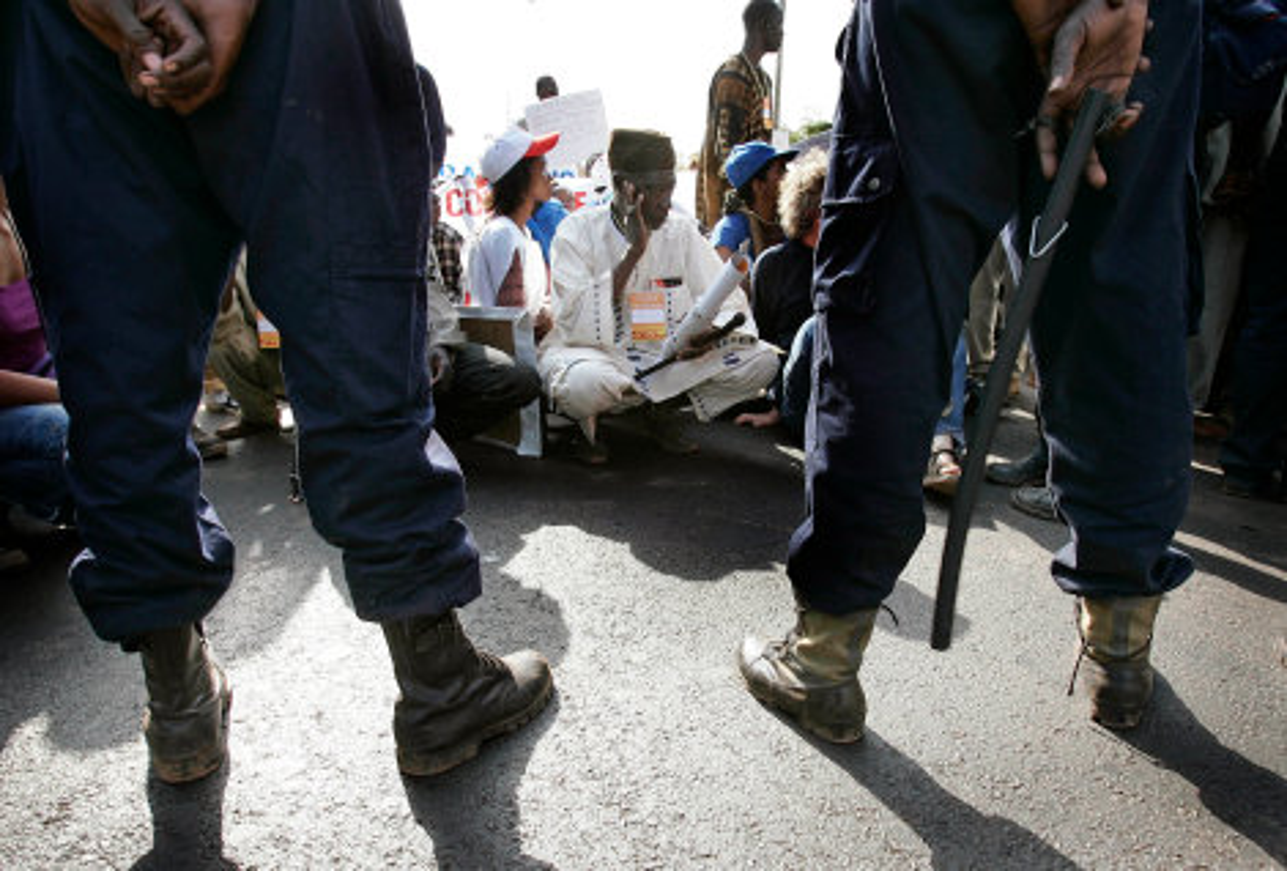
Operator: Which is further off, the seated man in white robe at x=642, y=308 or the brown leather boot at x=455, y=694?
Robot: The seated man in white robe sits farther back.
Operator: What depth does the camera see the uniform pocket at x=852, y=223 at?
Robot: 4.0 ft from the camera.
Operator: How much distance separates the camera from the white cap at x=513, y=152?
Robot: Maybe 9.8 ft.
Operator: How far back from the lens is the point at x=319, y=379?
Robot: 3.8 ft or so.
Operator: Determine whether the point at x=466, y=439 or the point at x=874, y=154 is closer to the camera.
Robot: the point at x=874, y=154
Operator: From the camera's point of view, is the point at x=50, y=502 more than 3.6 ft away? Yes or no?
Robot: yes
